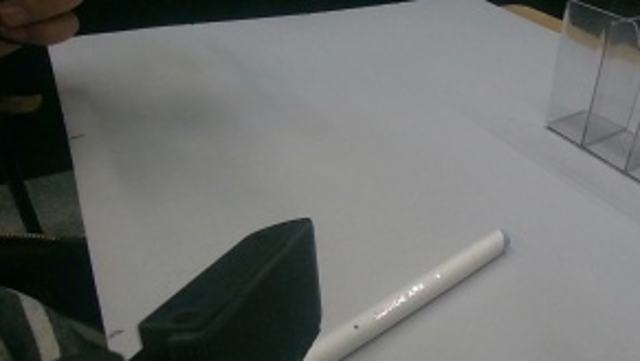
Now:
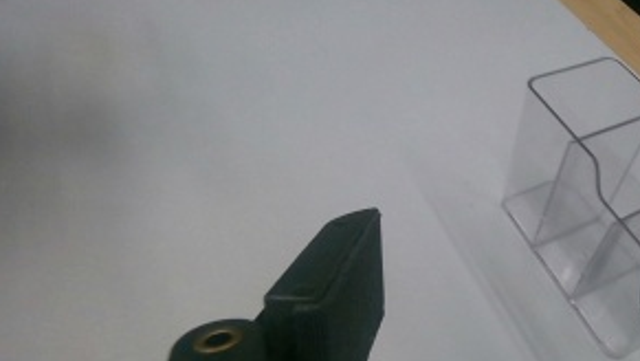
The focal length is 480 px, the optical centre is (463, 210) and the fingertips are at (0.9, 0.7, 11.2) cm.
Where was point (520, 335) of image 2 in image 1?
[594, 196]
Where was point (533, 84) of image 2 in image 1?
[571, 0]
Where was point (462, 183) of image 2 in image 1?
[509, 120]
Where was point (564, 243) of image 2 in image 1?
[606, 143]
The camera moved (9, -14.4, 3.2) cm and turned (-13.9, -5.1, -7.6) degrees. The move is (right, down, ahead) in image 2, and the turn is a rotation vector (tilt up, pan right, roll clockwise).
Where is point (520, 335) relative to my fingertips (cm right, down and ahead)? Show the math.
Same point in image 1: (594, 196)
Lens distortion: small
With the camera's turn undone = (594, 196) rotated by (13.9, 5.1, 7.6) degrees = (655, 96)
Shift in y = 96 − 335 = -239 px
Pixels from centre = 96 − 210 = -114 px
Depth = (focal length × move down − pixels from centre × move ahead) ÷ shift = (480 × (-14.4) − (-114) × 3.2) ÷ (-239) = (-6912 − (-364.8)) ÷ (-239) = -6547.2 ÷ (-239) = 27.4 cm
Right of the camera = (x − centre x) × depth ÷ focal length = (520 − 463) × 27.4 ÷ 480 = 3.3 cm
Down from the camera = (y − centre y) × depth ÷ focal length = (335 − 210) × 27.4 ÷ 480 = 7.1 cm
From the fingertips = (right, down, depth) − fingertips = (3.3, 7.1, 27.4) − (0.9, 0.7, 11.2) = (2.4, 6.4, 16.2) cm
Between the fingers? no
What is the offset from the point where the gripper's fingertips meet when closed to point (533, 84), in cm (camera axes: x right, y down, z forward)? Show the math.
Same point in image 1: (571, 0)
Lens distortion: small
With the camera's turn undone = (571, 0) rotated by (13.9, 5.1, 7.6) degrees = (678, -144)
Shift in y = -144 − 84 = -228 px
Pixels from centre = -144 − 210 = -354 px
Depth = (focal length × move down − pixels from centre × move ahead) ÷ shift = (480 × (-14.4) − (-354) × 3.2) ÷ (-228) = (-6912 − (-1132.8)) ÷ (-228) = -5779.2 ÷ (-228) = 25.3 cm
Right of the camera = (x − centre x) × depth ÷ focal length = (533 − 463) × 25.3 ÷ 480 = 3.7 cm
Down from the camera = (y − centre y) × depth ÷ focal length = (84 − 210) × 25.3 ÷ 480 = -6.6 cm
From the fingertips = (right, down, depth) − fingertips = (3.7, -6.6, 25.3) − (0.9, 0.7, 11.2) = (2.8, -7.3, 14.1) cm
Between the fingers? no
